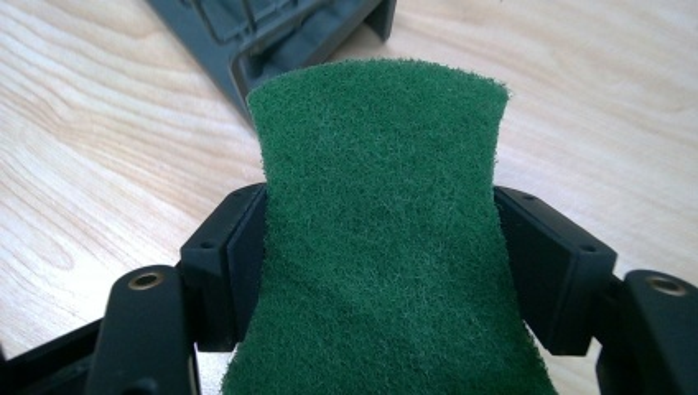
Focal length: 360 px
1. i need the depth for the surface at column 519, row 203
Estimated at 88 millimeters.
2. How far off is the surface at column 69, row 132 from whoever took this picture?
Approximately 189 millimeters.
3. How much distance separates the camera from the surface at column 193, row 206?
I'd estimate 177 millimeters.
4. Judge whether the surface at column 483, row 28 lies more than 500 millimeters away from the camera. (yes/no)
no
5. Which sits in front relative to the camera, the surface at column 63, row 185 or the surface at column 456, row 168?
The surface at column 456, row 168 is in front.
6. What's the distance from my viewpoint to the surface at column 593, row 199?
179 millimeters or so.
